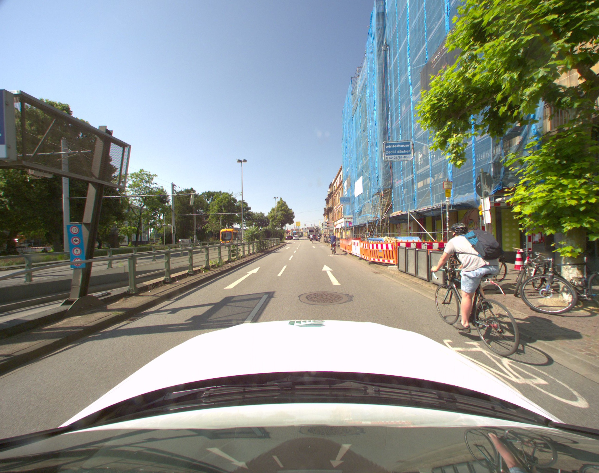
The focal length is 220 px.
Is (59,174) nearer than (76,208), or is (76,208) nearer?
(59,174)

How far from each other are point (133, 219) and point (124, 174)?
59.1 meters

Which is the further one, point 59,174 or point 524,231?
point 524,231

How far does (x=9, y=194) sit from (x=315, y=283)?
27.3 metres

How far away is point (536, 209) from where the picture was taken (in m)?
4.48

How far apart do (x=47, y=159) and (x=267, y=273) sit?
22.5 feet

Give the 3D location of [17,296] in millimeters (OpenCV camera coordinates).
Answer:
(-8784, 1862, 6870)

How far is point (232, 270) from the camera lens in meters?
10.9

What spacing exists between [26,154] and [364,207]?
73.4 ft

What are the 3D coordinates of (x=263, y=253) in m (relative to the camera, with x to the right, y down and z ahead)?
(-3.64, 1.64, 20.32)

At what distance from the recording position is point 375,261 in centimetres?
1134

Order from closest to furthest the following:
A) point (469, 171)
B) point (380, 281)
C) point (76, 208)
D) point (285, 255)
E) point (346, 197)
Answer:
point (380, 281), point (469, 171), point (285, 255), point (76, 208), point (346, 197)

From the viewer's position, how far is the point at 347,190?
3342 cm

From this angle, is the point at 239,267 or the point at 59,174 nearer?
the point at 59,174

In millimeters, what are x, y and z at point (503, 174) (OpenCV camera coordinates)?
(6506, -1951, 7293)

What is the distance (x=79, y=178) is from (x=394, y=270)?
32.0 ft

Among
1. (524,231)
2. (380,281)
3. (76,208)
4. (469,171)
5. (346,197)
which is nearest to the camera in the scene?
(524,231)

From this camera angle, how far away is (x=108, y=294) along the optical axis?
5.38 meters

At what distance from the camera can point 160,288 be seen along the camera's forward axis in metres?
6.70

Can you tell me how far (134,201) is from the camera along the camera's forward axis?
58.0m

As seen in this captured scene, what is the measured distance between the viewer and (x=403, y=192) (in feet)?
46.0

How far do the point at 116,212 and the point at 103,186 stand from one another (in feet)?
87.3

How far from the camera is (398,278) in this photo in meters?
7.77
